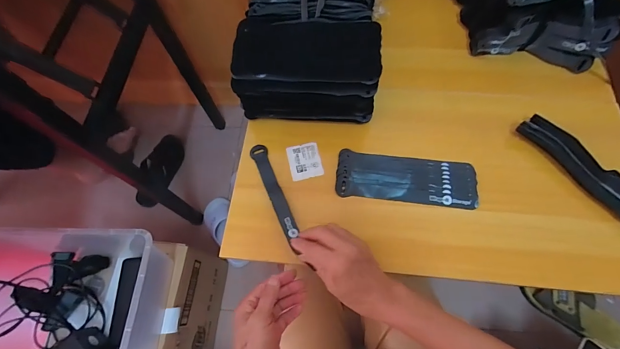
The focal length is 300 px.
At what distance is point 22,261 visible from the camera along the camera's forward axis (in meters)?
0.56

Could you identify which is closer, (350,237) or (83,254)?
(350,237)

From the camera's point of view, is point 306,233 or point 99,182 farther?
point 99,182

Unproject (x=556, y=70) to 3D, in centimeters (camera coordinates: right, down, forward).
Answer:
(44.4, -18.7, 53.2)

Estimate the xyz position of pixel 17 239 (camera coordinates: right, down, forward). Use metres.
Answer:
(-0.531, 0.119, 0.551)

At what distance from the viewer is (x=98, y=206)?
3.405 feet

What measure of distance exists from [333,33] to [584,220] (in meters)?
0.44

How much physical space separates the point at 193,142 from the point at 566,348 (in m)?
1.24

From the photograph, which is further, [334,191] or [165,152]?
[165,152]

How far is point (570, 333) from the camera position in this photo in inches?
29.35

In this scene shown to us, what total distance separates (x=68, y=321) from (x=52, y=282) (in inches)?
3.19

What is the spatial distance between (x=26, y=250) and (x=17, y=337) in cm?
15.8

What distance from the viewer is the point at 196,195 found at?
3.317 ft

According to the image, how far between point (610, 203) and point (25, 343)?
3.264 ft

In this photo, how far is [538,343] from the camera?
78.8 cm

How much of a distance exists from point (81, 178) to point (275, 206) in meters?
0.88

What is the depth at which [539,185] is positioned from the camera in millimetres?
436

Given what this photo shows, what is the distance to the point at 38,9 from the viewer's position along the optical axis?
842 millimetres

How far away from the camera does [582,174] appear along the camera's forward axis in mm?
415

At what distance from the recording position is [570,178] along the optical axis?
42.4cm

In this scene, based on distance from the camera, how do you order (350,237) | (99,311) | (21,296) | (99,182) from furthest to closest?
(99,182) > (99,311) > (21,296) > (350,237)

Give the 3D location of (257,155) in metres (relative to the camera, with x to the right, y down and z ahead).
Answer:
(-0.082, -0.030, 0.471)

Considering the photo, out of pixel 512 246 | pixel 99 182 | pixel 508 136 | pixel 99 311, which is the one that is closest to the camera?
pixel 512 246
